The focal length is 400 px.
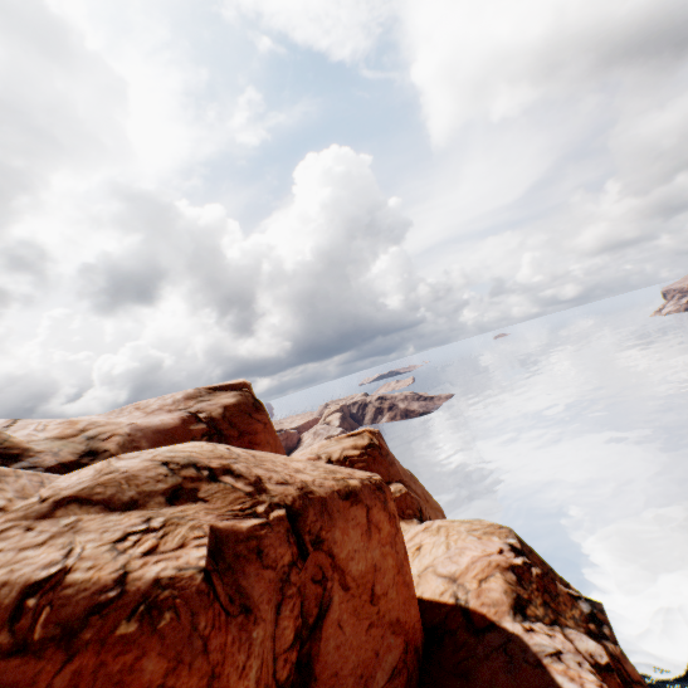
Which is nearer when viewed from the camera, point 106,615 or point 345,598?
point 106,615

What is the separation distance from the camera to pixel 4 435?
14420mm

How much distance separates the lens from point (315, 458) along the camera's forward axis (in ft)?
121

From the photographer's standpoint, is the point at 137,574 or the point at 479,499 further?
the point at 479,499

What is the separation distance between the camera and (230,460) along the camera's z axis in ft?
50.7

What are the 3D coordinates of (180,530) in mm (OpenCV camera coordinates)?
(-4303, 4966, 10638)

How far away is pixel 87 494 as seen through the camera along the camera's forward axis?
11.6 metres

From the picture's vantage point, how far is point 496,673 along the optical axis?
15065 mm

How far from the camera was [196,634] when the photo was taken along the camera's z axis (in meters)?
8.43

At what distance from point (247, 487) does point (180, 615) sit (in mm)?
5515

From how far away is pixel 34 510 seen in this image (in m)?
10.8

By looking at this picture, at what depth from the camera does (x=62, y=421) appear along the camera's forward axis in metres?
18.3

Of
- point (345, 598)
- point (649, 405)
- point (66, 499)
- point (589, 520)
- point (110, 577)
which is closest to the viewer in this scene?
point (110, 577)

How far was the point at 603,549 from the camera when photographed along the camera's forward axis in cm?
4090

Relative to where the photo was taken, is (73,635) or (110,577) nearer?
(73,635)

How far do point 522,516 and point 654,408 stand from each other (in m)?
43.8

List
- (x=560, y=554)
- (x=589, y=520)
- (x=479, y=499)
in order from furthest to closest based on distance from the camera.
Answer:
1. (x=479, y=499)
2. (x=589, y=520)
3. (x=560, y=554)

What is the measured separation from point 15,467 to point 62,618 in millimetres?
7669

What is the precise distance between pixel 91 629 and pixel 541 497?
198 feet

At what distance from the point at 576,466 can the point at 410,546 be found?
1989 inches

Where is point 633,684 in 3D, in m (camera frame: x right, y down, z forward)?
(11.55, 13.66, 15.18)

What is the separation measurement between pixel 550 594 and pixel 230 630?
1599 centimetres

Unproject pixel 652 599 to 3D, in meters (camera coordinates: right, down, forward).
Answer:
(26.36, 21.95, 32.71)
